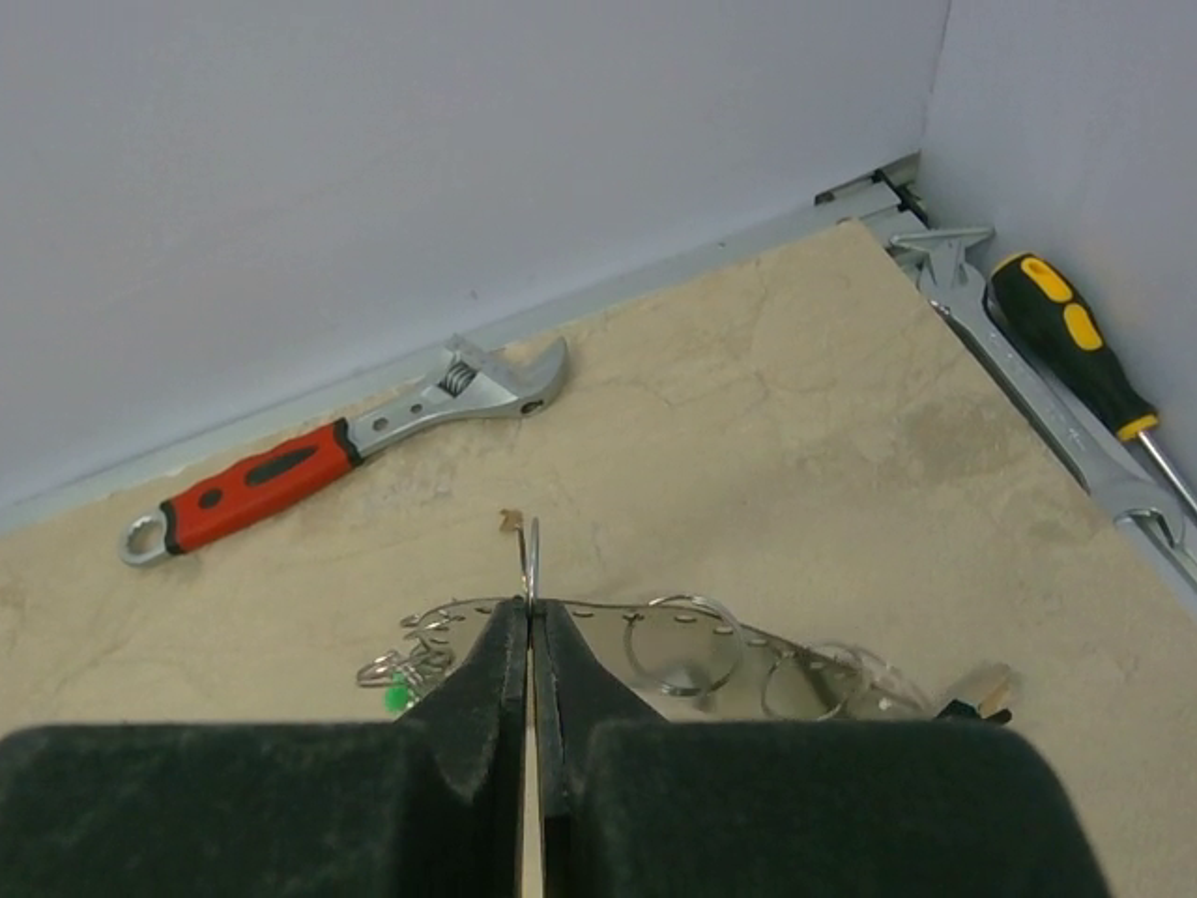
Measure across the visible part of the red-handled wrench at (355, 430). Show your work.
True span ~ 24.6 cm
Edge pixels: (133, 521), (565, 346)
Span in the image = sqrt((565 - 133)**2 + (521 - 346)**2) = 466 px
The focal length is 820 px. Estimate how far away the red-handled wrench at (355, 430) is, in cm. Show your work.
Depth = focal length * true span / span in the image = 820 * 24.6 / 466 = 43.3 cm
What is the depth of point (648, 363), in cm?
42.1
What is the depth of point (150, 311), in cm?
42.2
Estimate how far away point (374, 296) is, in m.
0.45
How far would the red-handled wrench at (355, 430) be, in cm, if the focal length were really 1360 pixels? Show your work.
Depth = focal length * true span / span in the image = 1360 * 24.6 / 466 = 71.8 cm
